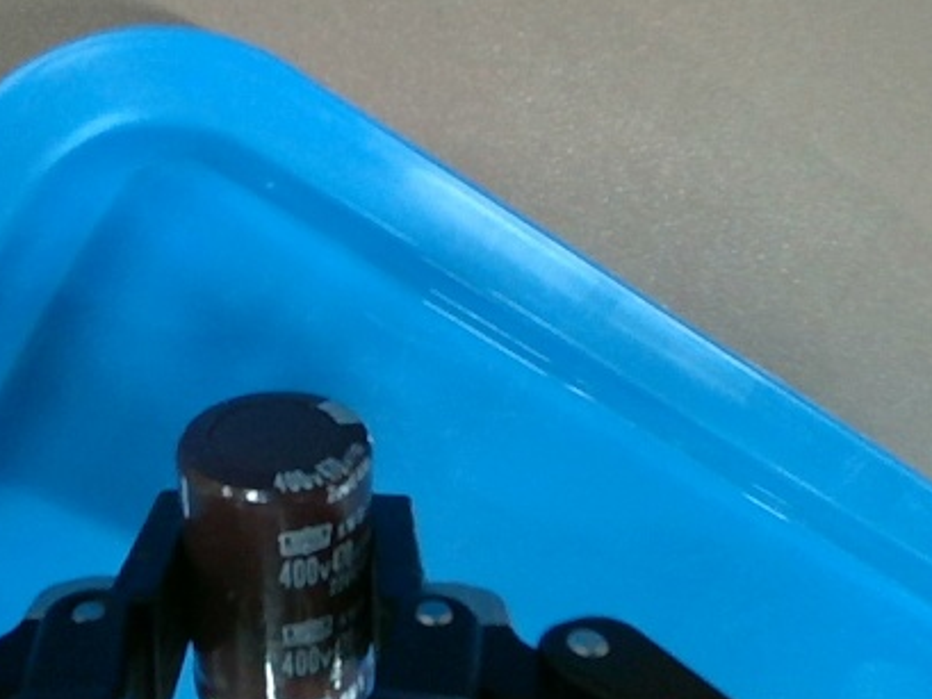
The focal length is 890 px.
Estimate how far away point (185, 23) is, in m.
0.15
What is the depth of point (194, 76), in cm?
12.7
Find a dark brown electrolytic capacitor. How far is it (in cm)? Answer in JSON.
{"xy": [276, 515], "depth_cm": 12.3}
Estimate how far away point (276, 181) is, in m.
0.15
